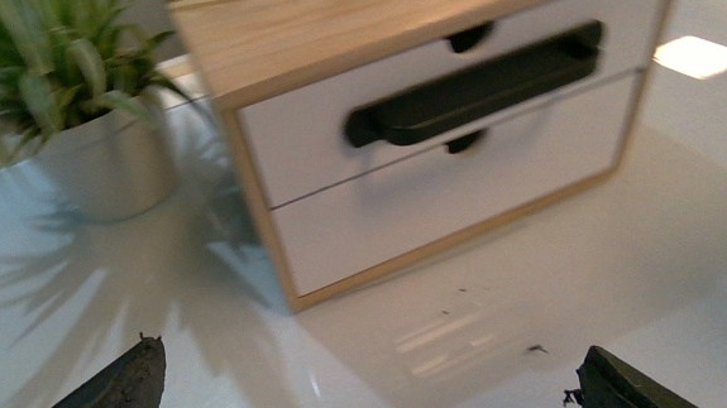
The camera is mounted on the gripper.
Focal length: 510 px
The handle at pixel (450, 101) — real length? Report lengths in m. Approx. 0.182 m
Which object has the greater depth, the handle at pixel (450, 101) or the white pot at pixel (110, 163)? The white pot
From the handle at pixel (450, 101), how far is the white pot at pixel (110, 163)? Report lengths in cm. Approx. 36.1 cm
